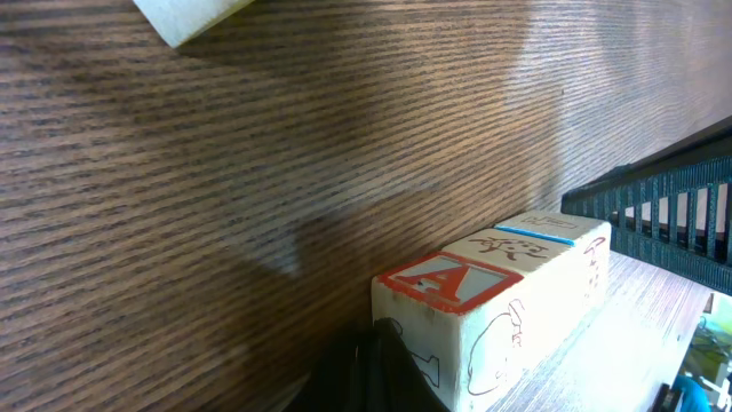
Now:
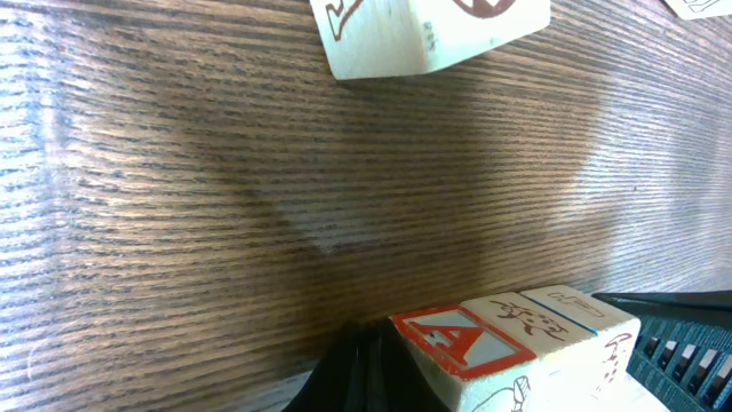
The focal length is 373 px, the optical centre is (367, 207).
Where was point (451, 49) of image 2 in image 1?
out of view
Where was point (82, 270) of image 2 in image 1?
out of view
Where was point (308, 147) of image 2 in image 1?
[169, 138]
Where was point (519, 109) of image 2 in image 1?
[416, 35]
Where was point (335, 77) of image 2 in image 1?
[171, 46]
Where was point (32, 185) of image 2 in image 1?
out of view
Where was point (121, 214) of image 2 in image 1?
out of view
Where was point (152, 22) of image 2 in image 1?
out of view
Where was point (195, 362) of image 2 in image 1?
out of view
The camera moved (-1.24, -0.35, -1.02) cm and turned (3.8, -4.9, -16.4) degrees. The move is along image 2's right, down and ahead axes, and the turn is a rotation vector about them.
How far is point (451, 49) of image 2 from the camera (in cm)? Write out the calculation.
Same point in image 1: out of view, so can't triangulate
Estimated depth ~ 5.3 cm
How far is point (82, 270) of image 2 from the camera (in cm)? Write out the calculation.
Same point in image 1: out of view, so can't triangulate
Estimated depth ~ 6.2 cm
